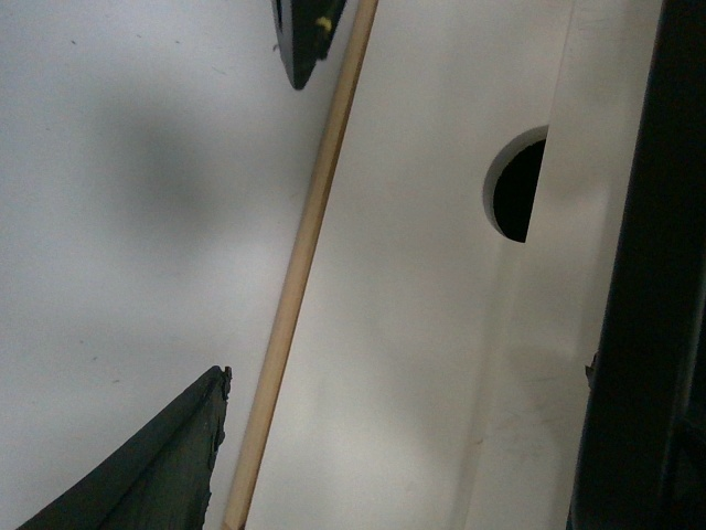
Query: For alignment with the notch @ 517,190, how much vertical motion in the tool frame does the gripper need? Answer in m. Positive means down.
Result: -0.02
Query: Would the notch @ 517,190 remain out ahead of the end effector after it moves 0.2 m forward? True or false?
Result: False
Query: Quick one: lateral offset from the jaws to the notch @ 517,190? Answer in m. Positive means left.
Result: -0.05
